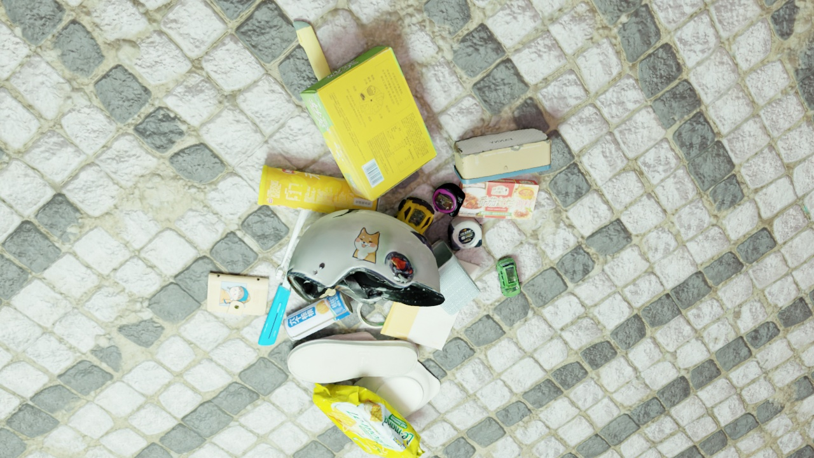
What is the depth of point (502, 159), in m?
1.03
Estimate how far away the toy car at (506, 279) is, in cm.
121.6
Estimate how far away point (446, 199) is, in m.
1.08
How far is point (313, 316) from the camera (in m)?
1.15
